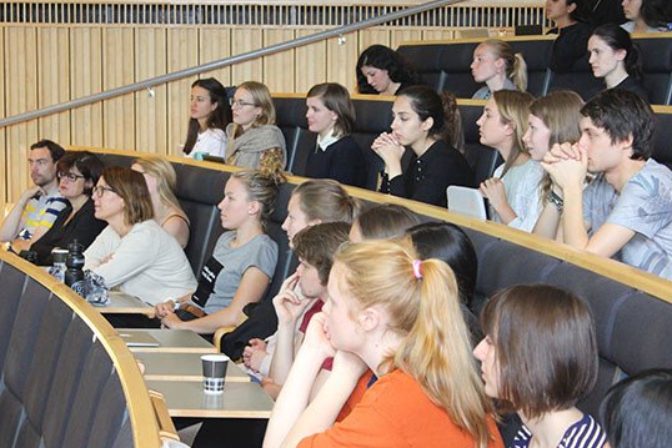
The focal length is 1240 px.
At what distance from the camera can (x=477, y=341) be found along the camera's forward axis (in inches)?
97.8

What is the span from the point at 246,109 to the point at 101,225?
960mm

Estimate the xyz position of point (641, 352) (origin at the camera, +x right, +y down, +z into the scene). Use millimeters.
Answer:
(528, 222, 2134)

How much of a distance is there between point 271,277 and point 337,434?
2.49 metres

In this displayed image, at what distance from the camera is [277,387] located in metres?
3.25

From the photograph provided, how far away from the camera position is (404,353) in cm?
212

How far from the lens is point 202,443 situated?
3.30m

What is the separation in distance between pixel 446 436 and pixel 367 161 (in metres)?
3.84

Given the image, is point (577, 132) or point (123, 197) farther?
point (123, 197)

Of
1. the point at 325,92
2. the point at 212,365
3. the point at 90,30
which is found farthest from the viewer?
the point at 90,30

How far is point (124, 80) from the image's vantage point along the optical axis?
8.35 metres

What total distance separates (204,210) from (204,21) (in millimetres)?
3075

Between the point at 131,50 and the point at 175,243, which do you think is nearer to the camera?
the point at 175,243

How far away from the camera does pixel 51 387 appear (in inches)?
108

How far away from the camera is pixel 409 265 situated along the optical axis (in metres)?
2.23

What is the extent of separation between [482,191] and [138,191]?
1632 millimetres

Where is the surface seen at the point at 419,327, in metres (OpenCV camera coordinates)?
(0.14, 0.18, 2.13)

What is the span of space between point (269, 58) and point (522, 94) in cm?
417

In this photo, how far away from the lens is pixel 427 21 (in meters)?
8.37

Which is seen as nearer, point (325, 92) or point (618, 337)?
point (618, 337)

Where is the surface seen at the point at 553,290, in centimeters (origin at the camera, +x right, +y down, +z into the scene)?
(36, 11, 202)

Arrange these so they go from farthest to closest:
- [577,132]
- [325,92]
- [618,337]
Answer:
1. [325,92]
2. [577,132]
3. [618,337]

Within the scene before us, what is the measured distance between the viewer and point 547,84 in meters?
6.14
